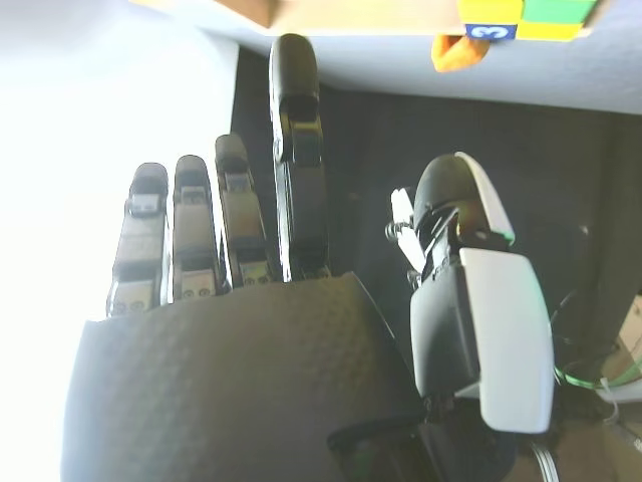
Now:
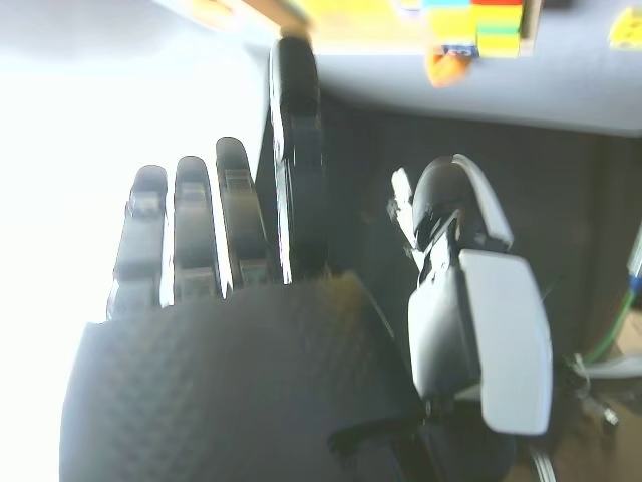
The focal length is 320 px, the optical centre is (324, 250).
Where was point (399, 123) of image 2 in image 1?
[392, 106]
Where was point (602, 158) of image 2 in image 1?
[616, 142]
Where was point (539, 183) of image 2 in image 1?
[546, 172]
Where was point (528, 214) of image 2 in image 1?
[534, 206]
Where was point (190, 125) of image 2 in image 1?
[145, 128]
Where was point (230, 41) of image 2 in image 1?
[187, 20]
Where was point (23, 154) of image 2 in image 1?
out of view
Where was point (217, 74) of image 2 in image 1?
[174, 63]
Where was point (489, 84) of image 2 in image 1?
[503, 68]
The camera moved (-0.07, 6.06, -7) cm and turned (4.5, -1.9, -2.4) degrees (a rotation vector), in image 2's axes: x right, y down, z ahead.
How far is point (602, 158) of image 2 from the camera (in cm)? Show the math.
Same point in image 1: (616, 142)
Lens distortion: too large to triangulate
Depth by eye ≈ 67.5 cm
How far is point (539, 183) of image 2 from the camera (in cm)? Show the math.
Same point in image 1: (546, 172)
Lens distortion: too large to triangulate
Depth by eye ≈ 71.1 cm
